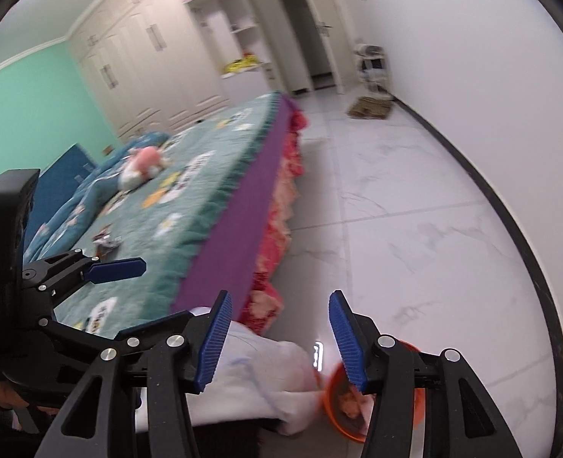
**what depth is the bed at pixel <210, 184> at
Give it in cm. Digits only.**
54.2

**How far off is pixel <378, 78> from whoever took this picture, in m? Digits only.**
1.938

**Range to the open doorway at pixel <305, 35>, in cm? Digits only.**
352.3

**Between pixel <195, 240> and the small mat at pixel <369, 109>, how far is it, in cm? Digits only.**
206.0

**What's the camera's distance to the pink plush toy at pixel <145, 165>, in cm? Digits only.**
82.3

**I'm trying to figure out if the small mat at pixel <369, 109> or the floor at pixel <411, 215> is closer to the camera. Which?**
floor

